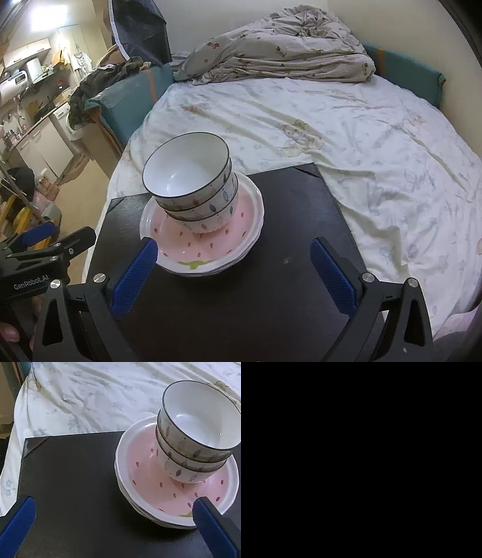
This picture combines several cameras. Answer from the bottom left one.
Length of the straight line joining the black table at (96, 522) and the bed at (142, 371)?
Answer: About 422 mm
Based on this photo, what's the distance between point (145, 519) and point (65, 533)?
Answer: About 113 mm
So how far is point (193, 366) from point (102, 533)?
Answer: About 537 mm
